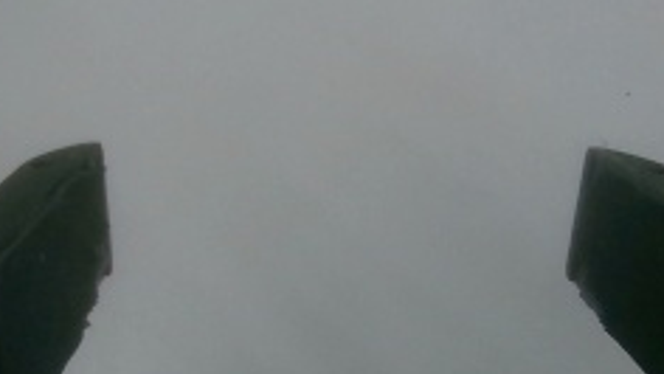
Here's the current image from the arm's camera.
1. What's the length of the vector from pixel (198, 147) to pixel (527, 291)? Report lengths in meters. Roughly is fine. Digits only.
0.13
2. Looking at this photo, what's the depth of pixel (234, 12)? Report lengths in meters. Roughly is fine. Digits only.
0.30
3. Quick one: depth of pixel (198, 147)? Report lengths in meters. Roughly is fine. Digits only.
0.24
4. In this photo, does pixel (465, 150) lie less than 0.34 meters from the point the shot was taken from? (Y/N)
Y
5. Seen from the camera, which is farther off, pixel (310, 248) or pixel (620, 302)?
pixel (310, 248)
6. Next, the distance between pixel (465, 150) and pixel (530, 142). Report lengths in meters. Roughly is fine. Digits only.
0.03
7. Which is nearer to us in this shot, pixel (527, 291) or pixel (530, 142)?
pixel (527, 291)
